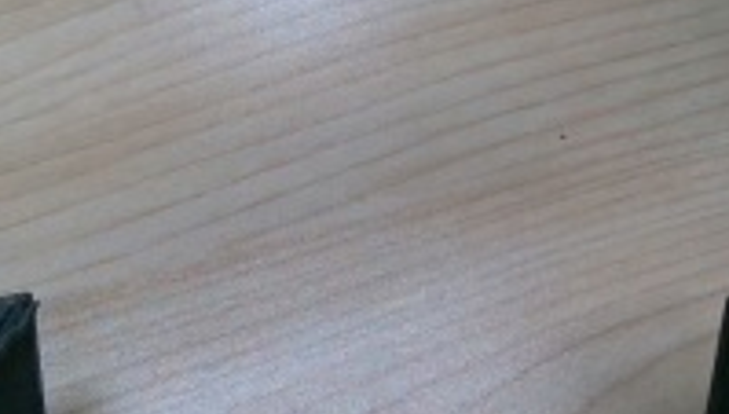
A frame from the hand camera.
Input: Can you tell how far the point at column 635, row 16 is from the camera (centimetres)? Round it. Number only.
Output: 15
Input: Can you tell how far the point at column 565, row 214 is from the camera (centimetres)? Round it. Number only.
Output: 12
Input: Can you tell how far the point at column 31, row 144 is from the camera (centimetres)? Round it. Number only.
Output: 12
